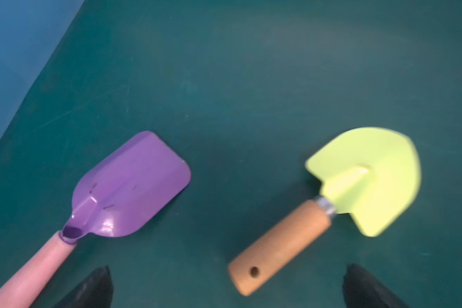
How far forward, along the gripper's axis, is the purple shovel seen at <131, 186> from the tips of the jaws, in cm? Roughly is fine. 10cm.
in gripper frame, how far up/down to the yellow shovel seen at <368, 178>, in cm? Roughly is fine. Down by 2cm.
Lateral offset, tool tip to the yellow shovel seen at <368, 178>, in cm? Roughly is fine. Right by 12cm.
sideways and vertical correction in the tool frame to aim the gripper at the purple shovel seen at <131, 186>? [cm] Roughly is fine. Left by 8cm / down by 3cm.
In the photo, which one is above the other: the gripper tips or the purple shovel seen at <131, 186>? The purple shovel seen at <131, 186>.
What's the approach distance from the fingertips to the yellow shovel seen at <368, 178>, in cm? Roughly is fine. 10cm.
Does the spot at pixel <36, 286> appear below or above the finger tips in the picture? Below.
